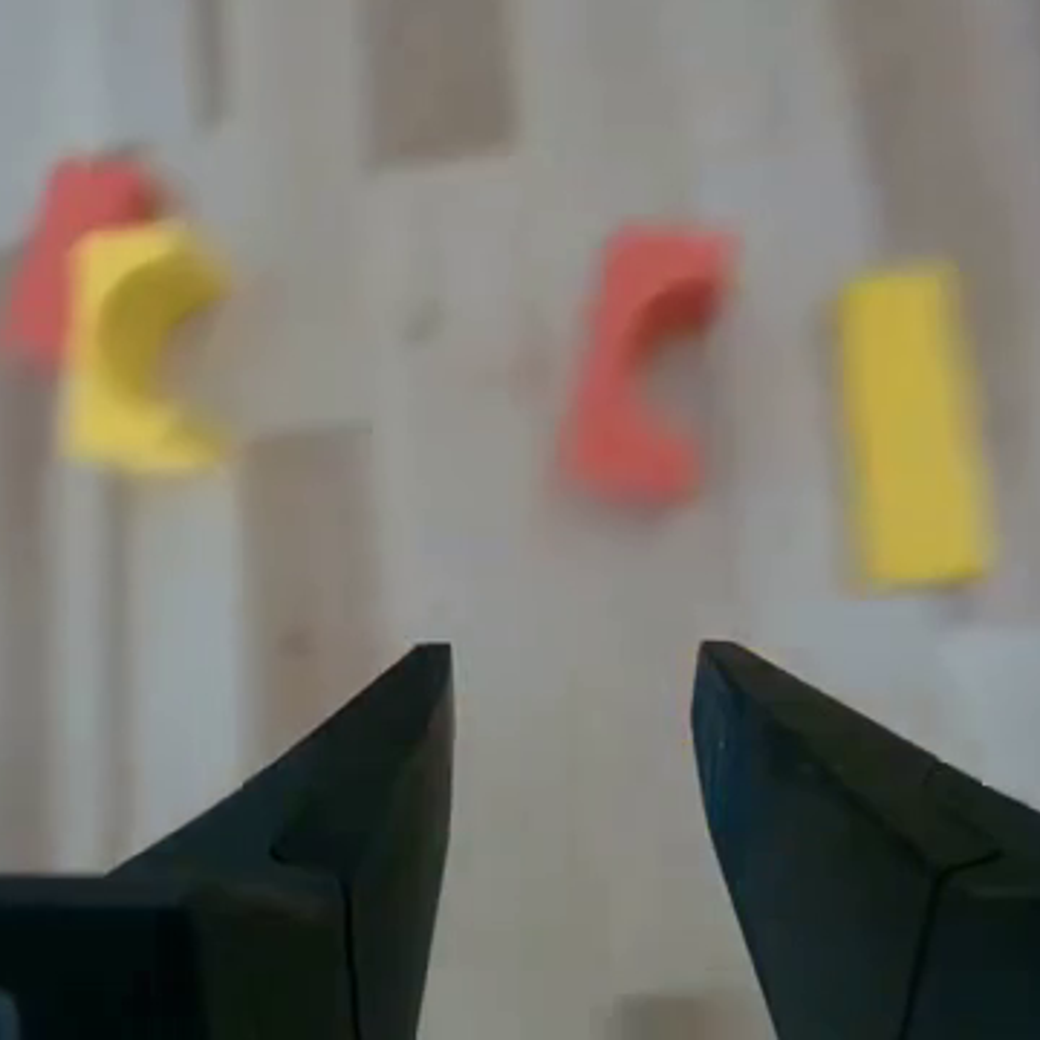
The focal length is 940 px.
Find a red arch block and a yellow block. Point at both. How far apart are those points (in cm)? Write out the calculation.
Red arch block: at (631, 452), depth ~ 21.4 cm
Yellow block: at (908, 371), depth ~ 21.9 cm
Difference in the image plane ~ 6.9 cm
Depth difference = 21.9 - 21.4 = 0.5 cm
Straight-line distance = sqrt(difference in the image plane**2 + depth difference**2) = sqrt(6.9**2 + 0.5**2) = 6.9 cm
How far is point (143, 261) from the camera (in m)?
0.247
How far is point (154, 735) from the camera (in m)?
0.255
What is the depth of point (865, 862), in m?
0.066
